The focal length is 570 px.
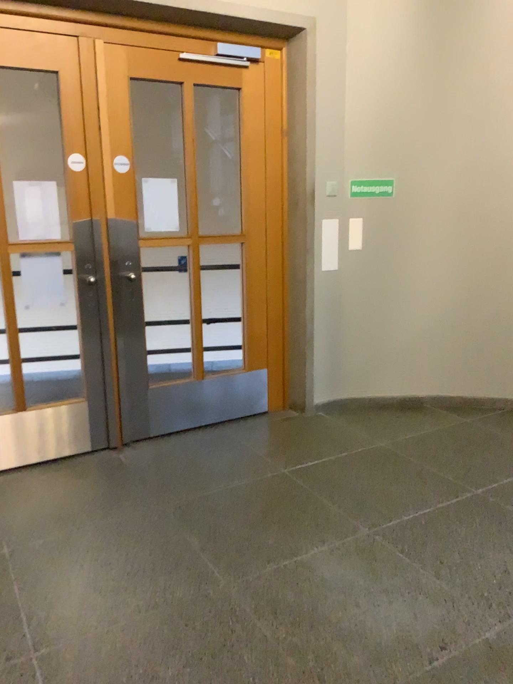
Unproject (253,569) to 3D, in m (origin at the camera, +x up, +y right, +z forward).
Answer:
(-0.91, -0.01, 2.22)

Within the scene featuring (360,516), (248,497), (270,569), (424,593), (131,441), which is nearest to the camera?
(424,593)

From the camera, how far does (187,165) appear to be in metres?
3.32

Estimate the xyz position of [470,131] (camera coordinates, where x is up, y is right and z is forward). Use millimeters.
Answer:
(1298, 1370, 3643)

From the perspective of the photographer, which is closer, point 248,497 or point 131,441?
point 248,497

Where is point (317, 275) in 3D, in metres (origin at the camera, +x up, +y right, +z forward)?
(0.39, 0.41, 3.76)

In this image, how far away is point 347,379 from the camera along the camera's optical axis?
157 inches

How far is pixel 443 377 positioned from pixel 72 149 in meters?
2.80

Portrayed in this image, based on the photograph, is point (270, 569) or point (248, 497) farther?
point (248, 497)

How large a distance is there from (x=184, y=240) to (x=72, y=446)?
1.36 m

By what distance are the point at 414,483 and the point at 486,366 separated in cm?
144

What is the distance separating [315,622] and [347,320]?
7.50 ft

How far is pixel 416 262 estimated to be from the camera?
3.85 metres

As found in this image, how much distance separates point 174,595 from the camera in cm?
207

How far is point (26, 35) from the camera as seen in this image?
2.80 m

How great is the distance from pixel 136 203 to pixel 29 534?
1.80 meters

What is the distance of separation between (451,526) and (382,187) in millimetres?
2179

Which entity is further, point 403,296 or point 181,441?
point 403,296

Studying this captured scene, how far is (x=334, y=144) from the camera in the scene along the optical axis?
11.9 ft

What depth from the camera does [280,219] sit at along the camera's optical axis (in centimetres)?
365

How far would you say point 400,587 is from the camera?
2105 millimetres

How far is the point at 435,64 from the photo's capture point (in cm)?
358

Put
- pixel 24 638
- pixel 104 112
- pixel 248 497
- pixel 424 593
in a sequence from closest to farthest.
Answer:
pixel 24 638 → pixel 424 593 → pixel 248 497 → pixel 104 112
